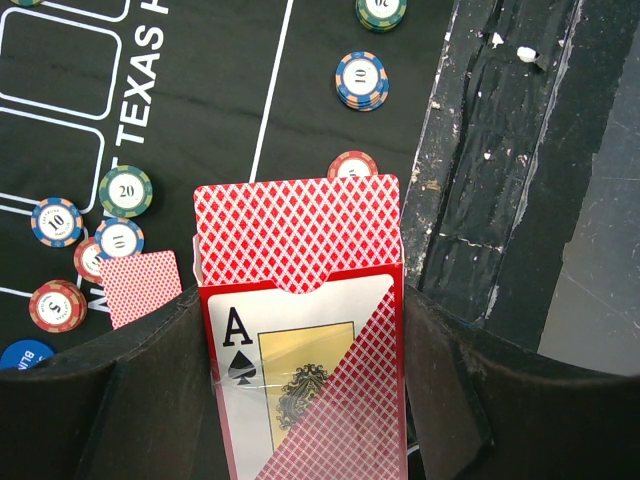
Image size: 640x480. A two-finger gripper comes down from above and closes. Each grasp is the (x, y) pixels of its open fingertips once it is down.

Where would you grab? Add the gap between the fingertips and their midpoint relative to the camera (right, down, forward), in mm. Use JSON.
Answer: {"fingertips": [[326, 61], [396, 106]], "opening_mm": 69, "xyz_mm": [41, -131, 322]}

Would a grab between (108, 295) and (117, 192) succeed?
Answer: No

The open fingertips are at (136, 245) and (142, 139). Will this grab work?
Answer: Yes

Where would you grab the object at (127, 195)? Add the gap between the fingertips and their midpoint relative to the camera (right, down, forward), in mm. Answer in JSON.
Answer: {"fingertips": [[132, 230], [134, 153]], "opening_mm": 62, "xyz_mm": [-147, -42, 320]}

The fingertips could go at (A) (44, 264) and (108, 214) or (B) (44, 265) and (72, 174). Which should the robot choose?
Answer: B

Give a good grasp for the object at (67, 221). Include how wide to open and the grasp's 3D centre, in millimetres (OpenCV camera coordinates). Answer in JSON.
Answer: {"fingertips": [[58, 184], [69, 258]], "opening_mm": 61, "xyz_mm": [-206, -18, 322]}

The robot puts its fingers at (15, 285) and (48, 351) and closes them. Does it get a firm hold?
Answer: No

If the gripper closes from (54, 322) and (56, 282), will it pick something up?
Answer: No

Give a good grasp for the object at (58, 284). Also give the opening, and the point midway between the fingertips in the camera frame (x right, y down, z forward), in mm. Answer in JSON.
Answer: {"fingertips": [[48, 270], [82, 336]], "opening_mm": 62, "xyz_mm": [-208, 51, 327]}

